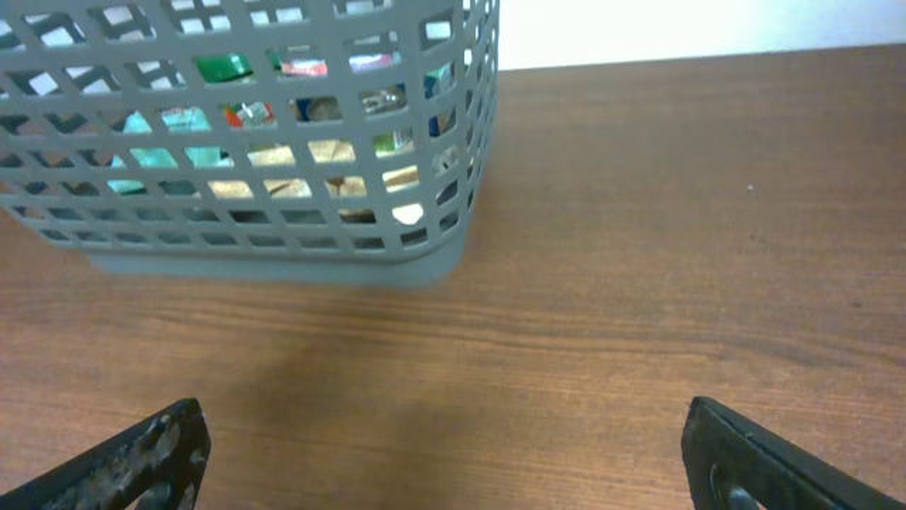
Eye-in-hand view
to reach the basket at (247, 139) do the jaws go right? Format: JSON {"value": false}
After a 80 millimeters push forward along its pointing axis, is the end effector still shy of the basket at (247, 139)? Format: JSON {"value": true}
